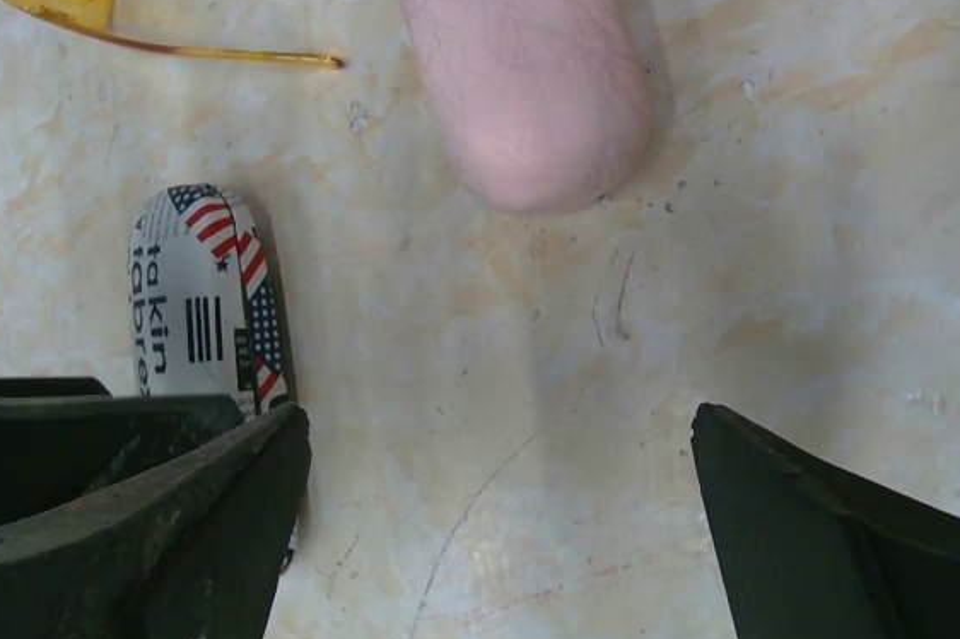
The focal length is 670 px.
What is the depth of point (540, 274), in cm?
22.0
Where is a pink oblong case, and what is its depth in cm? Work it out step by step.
Pixel: (513, 46)
Edge pixels: (422, 77), (619, 13)
Span in pixels = √((619 − 422)² + (77 − 13)²) = 207 px
Actual span ≈ 5.9 cm
Distance from the camera = focal length × actual span ÷ span in pixels = 670 × 5.9 ÷ 207 = 19.1 cm
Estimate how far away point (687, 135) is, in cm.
19.8
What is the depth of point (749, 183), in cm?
19.1
